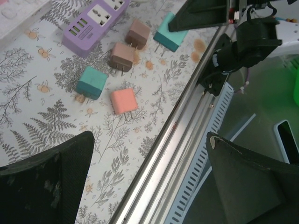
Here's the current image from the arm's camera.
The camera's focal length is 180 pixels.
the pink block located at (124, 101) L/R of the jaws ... left
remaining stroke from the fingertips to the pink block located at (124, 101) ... 0.15 meters
